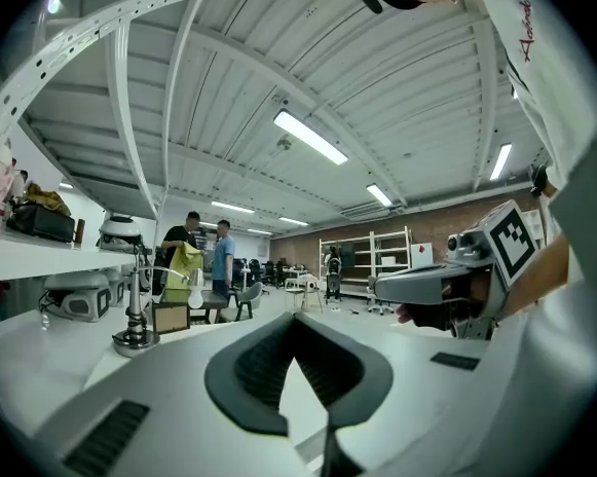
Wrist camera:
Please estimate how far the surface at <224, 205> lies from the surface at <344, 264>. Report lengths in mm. 3813
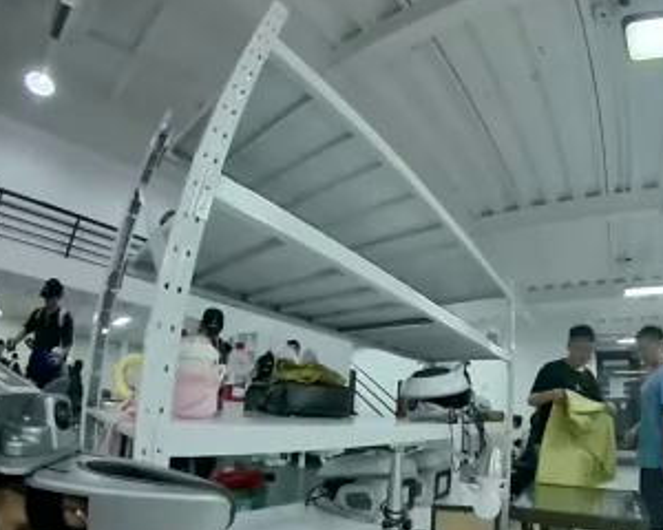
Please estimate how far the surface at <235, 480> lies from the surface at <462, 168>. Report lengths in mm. 2586
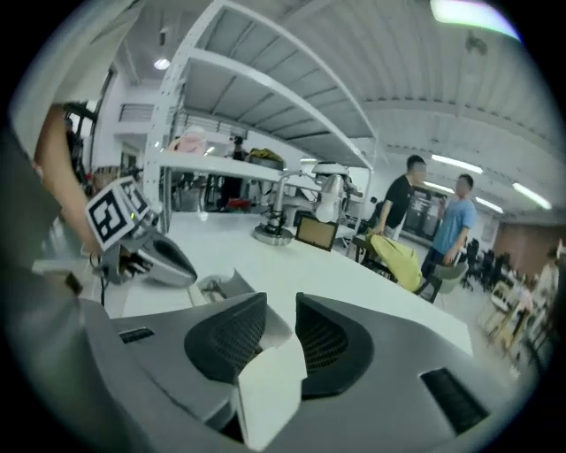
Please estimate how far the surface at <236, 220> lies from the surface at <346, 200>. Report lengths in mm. 914
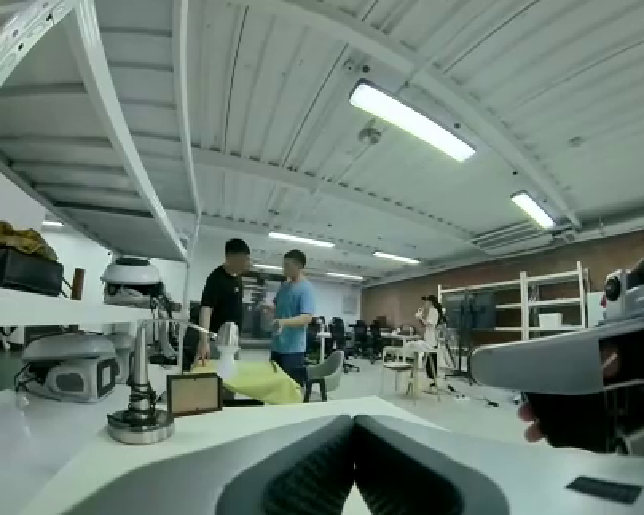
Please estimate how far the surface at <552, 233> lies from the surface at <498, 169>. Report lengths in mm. 2066
